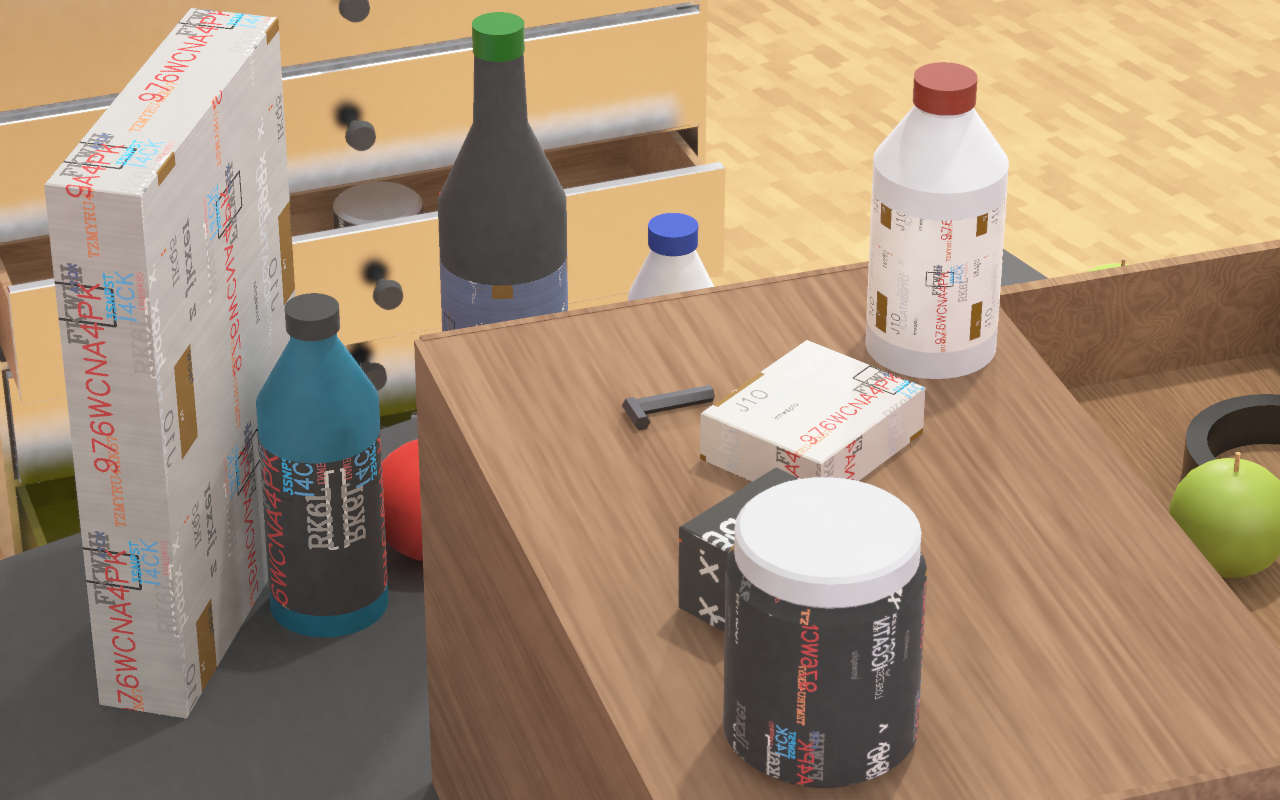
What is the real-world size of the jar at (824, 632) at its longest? approx. 12 cm
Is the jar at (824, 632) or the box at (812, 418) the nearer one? the jar
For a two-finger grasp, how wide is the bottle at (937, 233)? approx. 6 cm
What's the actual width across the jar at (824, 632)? approx. 8 cm
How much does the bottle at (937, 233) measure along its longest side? approx. 16 cm
